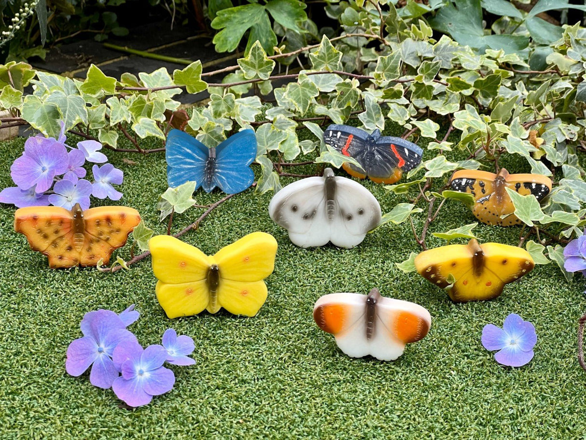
Could a parallel gripper set to 3 in close around the purple hydrangea flower seen at (98,347)? (Y/N)
Y
How long do you think the dark butterfly with red markings seen at (374,153) is (inches)? Round it. Use a full sentence.
The maximum extent of the dark butterfly with red markings seen at (374,153) is roughly 3 in.
Distance of the white butterfly figurine seen at (371,324) from the lens (inches)? Round it. Use a full sentence.
The distance between the camera and the white butterfly figurine seen at (371,324) comes out to 22 in.
hey which is further back, the dark butterfly with red markings seen at (374,153) or the butterfly figurine seen at (76,232)
Use a full sentence.
Between the dark butterfly with red markings seen at (374,153) and the butterfly figurine seen at (76,232), the one lying at greater depth is the dark butterfly with red markings.
What is the real-world size of the yellow butterfly figurine seen at (212,276) at its longest (inches)? Round it. Use a full sentence.
The maximum extent of the yellow butterfly figurine seen at (212,276) is roughly 3 in.
